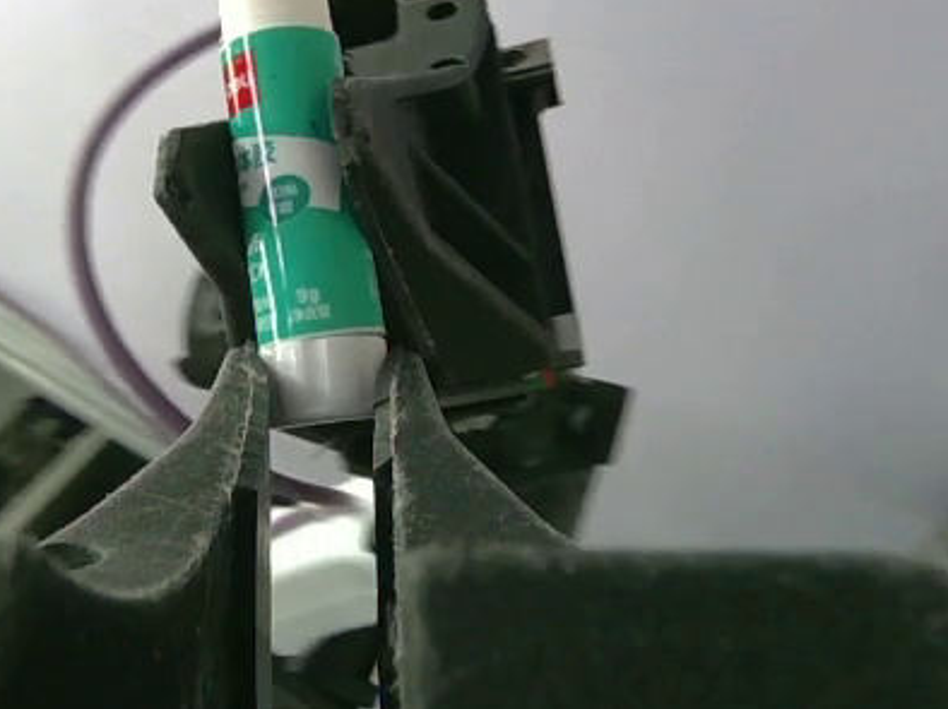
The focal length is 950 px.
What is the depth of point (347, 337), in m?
0.137
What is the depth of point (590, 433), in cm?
31.3
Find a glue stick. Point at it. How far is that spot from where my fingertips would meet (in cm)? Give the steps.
Where the fingertips would meet: at (343, 373), depth ≈ 14.9 cm
Glue stick: at (306, 248), depth ≈ 14.0 cm
Forward = object depth - fingertip depth = 14.0 - 14.9 = -0.9 cm
Right of the fingertips ≈ -0.5 cm
Down from the fingertips ≈ -2.0 cm
Straight-line distance = √(forward² + right² + down²) = √((-0.9)² + (-0.5)² + (-2.0)²) = 2.2 cm
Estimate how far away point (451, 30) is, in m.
0.223
